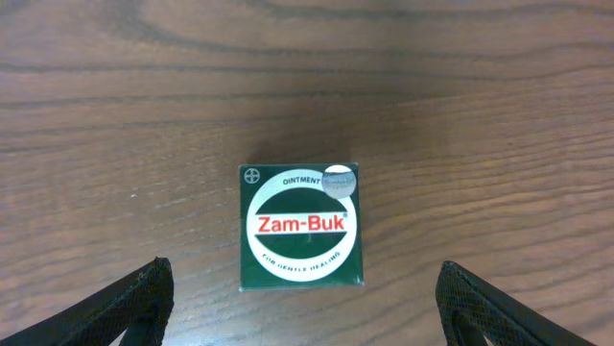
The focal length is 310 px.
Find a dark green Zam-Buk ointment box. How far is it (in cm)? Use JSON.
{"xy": [301, 250], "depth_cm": 15.4}
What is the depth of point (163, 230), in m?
0.179
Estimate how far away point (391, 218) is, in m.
0.185
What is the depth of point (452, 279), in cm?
8.4
